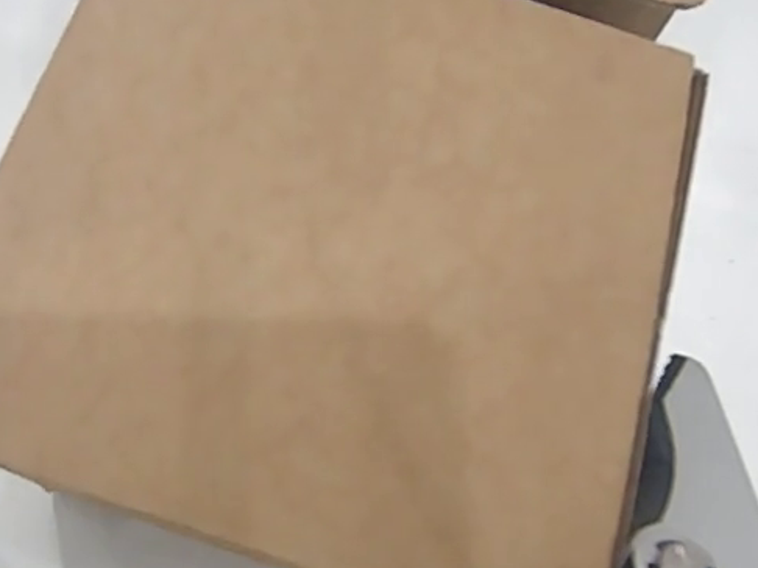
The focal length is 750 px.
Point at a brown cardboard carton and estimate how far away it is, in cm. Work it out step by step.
Location: (320, 222)
Edge pixels: (28, 111), (659, 315)
Apparent size = sqrt((659 - 28)**2 + (315 - 111)**2) = 663 px
True size ~ 8.1 cm
Depth = focal length * true size / apparent size = 750 * 8.1 / 663 = 9.2 cm
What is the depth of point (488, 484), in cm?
8.0
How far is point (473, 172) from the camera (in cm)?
9.2
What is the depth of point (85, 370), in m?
0.082
